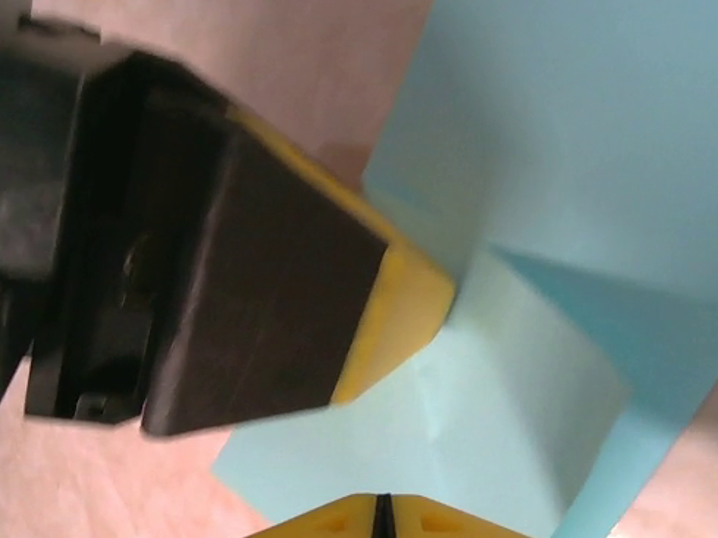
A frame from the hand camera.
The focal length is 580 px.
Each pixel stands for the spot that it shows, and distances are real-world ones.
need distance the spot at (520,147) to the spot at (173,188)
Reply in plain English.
The segment joining the spot at (520,147) and the spot at (173,188) has a length of 7.7 cm.

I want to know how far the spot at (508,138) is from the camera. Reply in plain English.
The spot at (508,138) has a depth from the camera of 13.3 cm.

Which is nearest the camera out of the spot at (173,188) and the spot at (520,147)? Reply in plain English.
In this photo, of the spot at (173,188) and the spot at (520,147), the one closer to the camera is the spot at (173,188).

